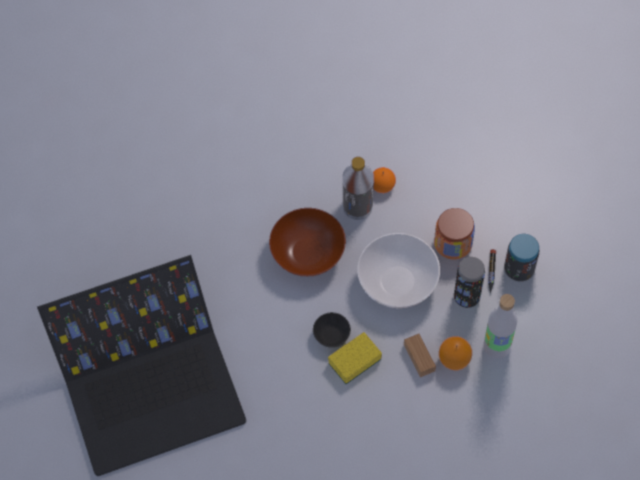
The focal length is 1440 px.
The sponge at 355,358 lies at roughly 3.08 m from the camera.
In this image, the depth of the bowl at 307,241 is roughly 3.24 m.
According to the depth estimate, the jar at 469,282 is 3.05 m from the camera.
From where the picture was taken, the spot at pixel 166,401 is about 3.06 m away.
